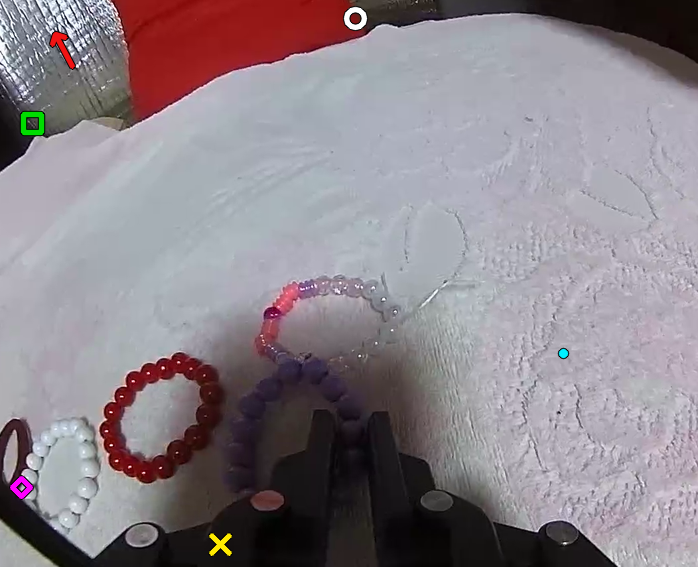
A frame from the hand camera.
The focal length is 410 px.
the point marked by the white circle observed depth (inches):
23
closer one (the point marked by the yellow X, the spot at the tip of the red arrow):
point marked by the yellow X
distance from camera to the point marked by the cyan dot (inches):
5
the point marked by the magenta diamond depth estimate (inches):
6
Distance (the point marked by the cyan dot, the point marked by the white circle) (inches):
26
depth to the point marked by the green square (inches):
29
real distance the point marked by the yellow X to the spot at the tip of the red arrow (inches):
40
